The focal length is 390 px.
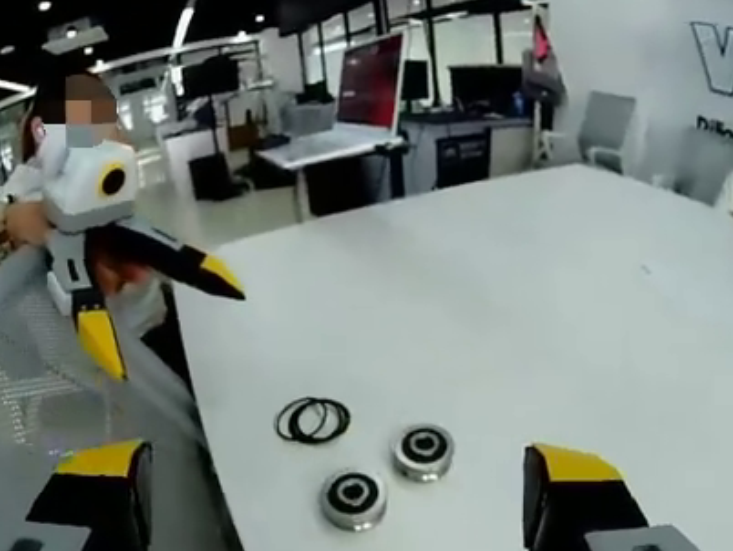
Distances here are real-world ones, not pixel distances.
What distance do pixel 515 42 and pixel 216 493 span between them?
3877 millimetres

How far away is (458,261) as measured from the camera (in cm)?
52.4

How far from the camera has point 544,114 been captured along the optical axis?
2240 mm

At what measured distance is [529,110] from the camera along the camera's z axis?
2.262 m

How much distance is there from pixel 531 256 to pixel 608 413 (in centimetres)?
30.3

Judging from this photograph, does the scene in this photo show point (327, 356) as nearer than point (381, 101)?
Yes

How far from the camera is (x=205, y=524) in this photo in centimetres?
20.5

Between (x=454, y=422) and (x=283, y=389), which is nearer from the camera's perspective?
(x=454, y=422)

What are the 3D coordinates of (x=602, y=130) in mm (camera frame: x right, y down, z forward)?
(1419, -830, 1862)

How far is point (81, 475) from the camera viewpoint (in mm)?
66

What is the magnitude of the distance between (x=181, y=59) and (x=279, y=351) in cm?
577.9

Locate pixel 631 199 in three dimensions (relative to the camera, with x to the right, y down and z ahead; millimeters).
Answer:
(651, -172, 766)

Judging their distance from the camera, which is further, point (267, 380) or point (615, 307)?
point (615, 307)

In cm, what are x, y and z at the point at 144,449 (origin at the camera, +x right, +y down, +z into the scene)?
(-6.3, 5.2, 9.1)

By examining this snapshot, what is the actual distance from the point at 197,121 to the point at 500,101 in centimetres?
301.6

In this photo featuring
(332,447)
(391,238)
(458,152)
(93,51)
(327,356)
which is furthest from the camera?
(93,51)

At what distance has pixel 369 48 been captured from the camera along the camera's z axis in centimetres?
82.4

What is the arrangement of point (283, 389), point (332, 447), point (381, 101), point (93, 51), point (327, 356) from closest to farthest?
point (332, 447) → point (283, 389) → point (327, 356) → point (381, 101) → point (93, 51)

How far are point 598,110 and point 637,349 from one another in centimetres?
221.2

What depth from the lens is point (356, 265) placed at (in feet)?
1.736

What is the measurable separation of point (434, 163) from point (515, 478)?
2.121 metres

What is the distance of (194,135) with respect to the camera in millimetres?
3396

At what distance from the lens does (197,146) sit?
11.322ft
